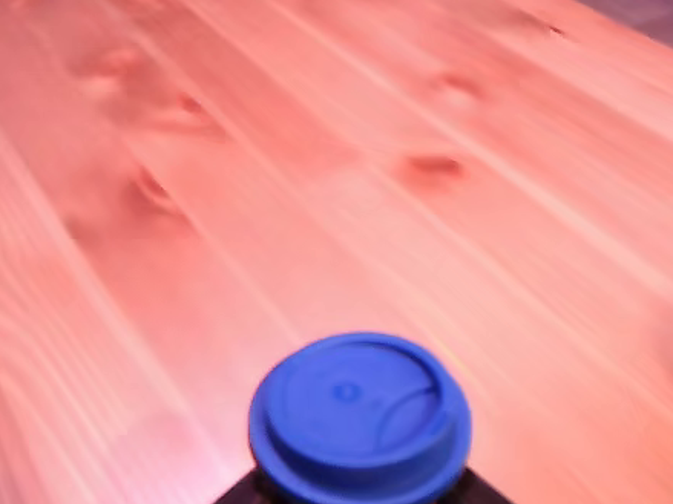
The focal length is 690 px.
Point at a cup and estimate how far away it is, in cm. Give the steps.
Location: (359, 423)
Opposite edges: (284, 496), (469, 411)
Size in the image = sqrt((469 - 284)**2 + (496 - 411)**2) = 204 px
True size ~ 3.2 cm
Distance = focal length * true size / size in the image = 690 * 3.2 / 204 = 10.8 cm
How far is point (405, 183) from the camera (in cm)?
32.2
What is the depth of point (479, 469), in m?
0.221
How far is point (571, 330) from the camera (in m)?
0.263
